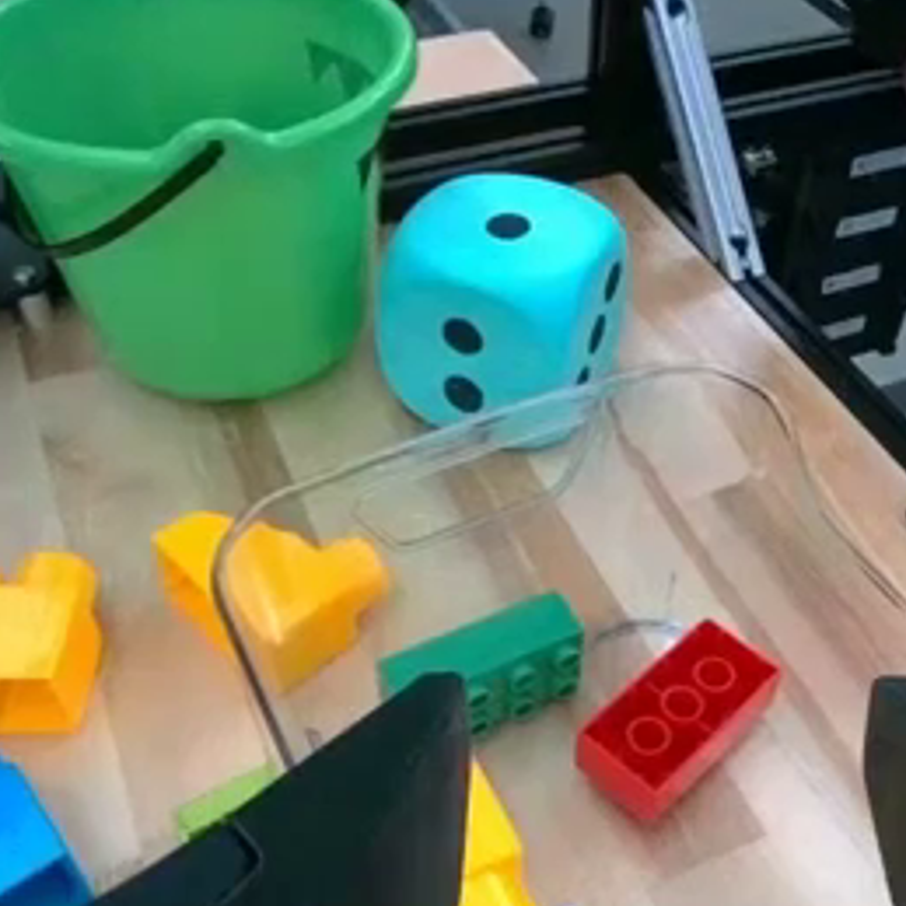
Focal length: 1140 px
[request] Which way in the image should the green plastic brick at 512,652 be dragged so it ends up nearer the small red plastic brick at 683,715, right or left?
[reply] right
[request] Rotate the picture 90 degrees clockwise. Does the cyan die at 505,260 end up below or above the small red plastic brick at 683,715?
[reply] above
